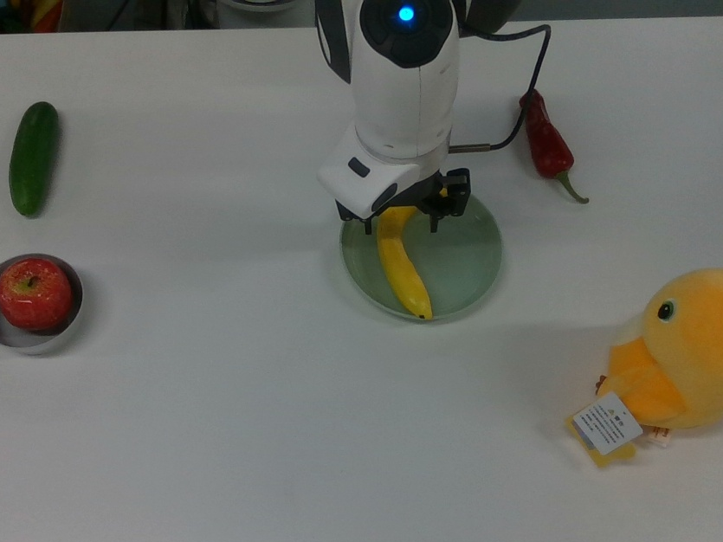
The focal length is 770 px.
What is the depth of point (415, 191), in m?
0.741
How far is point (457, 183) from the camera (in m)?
0.794
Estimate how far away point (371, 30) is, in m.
0.563
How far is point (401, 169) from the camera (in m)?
0.678
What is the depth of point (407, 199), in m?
0.754
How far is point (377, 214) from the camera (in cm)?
83.0
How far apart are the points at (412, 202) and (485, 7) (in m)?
0.194
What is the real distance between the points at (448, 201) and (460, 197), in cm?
3.9
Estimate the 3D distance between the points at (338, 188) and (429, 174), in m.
0.087
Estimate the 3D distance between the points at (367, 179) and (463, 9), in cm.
16.0
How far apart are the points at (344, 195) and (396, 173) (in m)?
0.050
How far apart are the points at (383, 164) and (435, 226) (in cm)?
20.6
